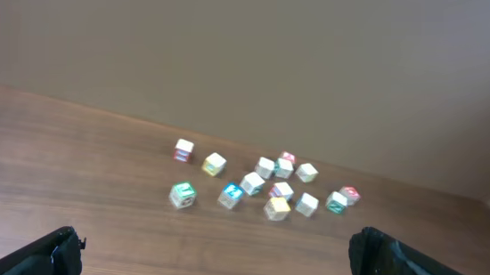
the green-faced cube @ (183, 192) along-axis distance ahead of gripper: 31.8 centimetres.
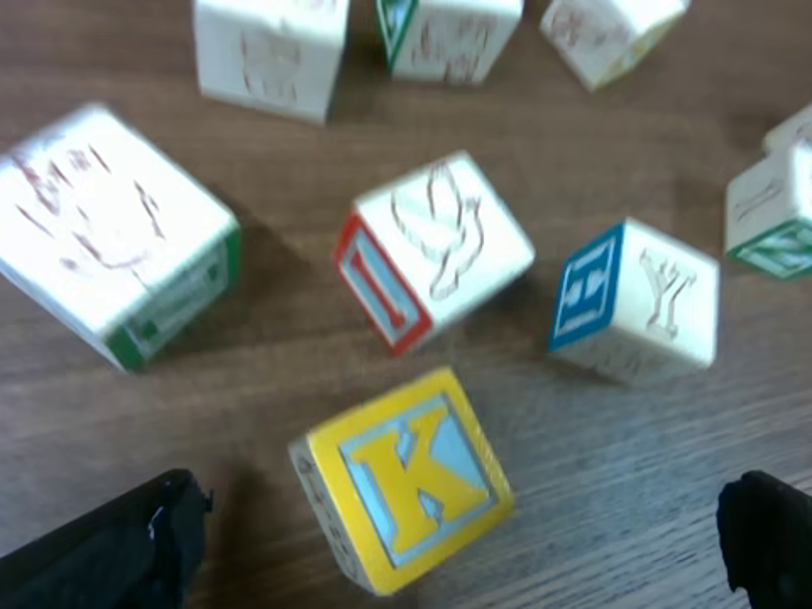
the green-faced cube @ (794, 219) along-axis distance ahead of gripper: 9.3 centimetres.
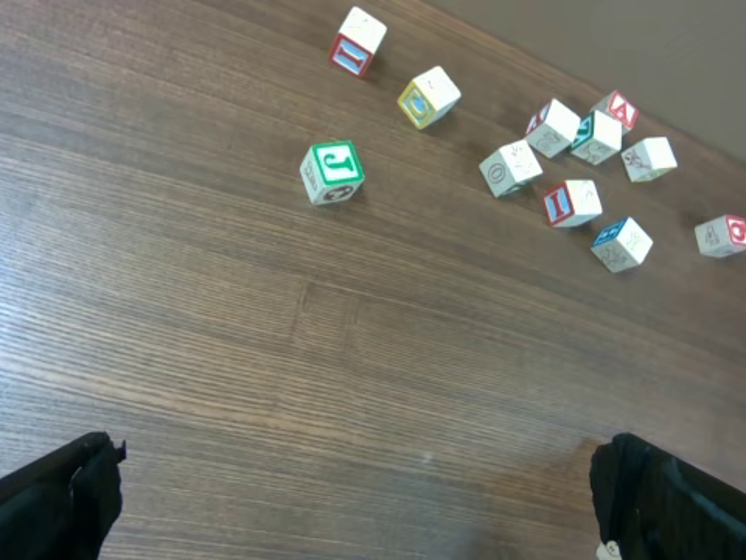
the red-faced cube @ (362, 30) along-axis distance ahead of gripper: 33.7 centimetres.
